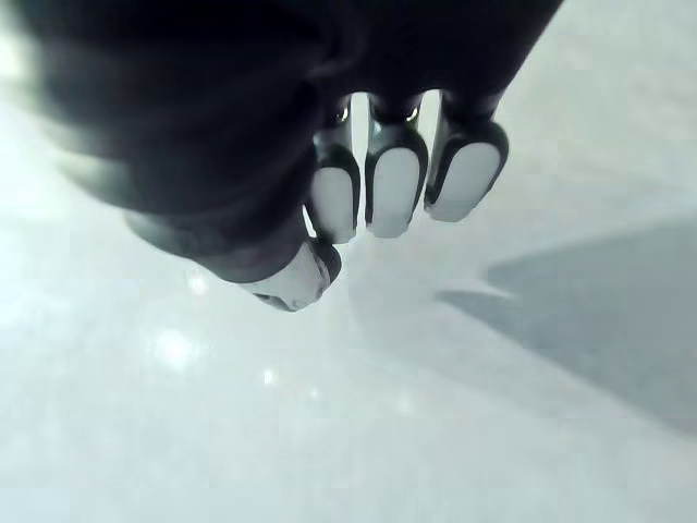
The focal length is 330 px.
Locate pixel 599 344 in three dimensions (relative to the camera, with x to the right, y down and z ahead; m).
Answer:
(0.100, 0.027, 0.127)

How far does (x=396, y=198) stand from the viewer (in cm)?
10.4

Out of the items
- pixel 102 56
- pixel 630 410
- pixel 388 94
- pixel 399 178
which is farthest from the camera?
pixel 630 410

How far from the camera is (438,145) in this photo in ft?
0.307

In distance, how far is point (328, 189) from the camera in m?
0.097

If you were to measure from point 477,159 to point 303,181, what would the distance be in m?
0.054

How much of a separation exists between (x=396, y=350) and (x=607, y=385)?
0.078 metres

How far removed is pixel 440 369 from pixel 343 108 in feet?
0.343

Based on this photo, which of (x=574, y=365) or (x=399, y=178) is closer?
(x=399, y=178)

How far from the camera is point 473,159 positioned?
0.299ft

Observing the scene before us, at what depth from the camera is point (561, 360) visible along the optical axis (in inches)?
5.04

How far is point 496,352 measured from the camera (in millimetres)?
133

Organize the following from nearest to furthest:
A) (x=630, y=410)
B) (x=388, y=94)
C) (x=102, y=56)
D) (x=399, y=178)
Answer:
(x=102, y=56), (x=388, y=94), (x=399, y=178), (x=630, y=410)

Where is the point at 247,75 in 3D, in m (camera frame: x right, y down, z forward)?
(-0.011, -0.025, 0.042)

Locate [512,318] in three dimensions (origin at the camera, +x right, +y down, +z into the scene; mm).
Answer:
(71, 18, 136)

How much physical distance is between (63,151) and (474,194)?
3.91 inches

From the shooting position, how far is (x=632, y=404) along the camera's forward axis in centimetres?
12.0

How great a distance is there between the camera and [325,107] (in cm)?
6.8

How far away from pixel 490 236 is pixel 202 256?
125mm

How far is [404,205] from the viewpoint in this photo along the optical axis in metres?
0.107

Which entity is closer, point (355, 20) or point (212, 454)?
point (355, 20)

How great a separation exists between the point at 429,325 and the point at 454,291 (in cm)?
1.8

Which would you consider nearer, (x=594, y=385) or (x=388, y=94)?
(x=388, y=94)
